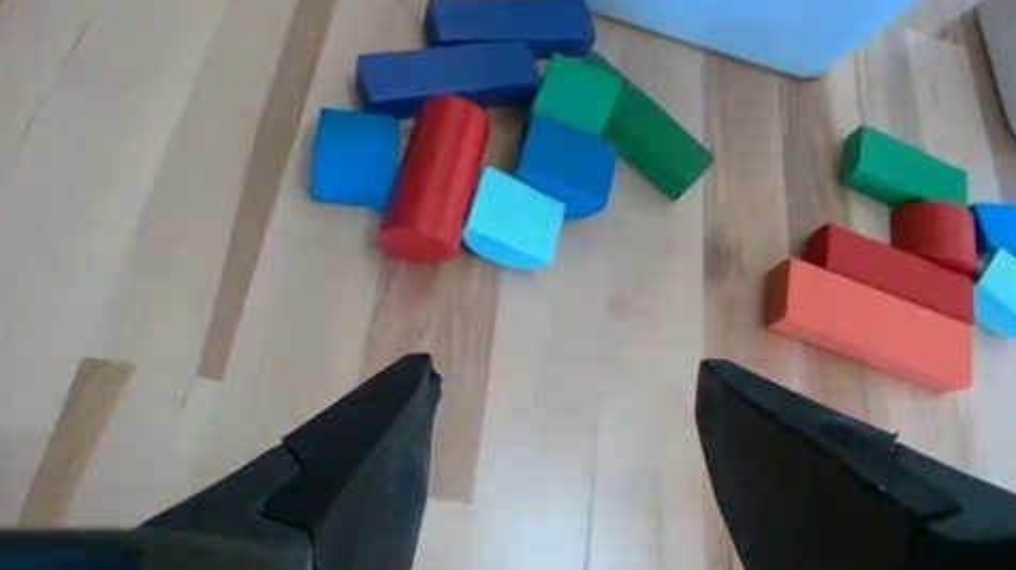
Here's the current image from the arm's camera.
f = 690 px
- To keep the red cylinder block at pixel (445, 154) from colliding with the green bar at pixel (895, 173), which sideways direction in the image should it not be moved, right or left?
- Right.
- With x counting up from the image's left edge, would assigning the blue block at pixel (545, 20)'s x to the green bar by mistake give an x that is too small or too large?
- Too small.
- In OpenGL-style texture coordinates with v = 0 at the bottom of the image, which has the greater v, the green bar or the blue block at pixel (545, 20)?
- The blue block.
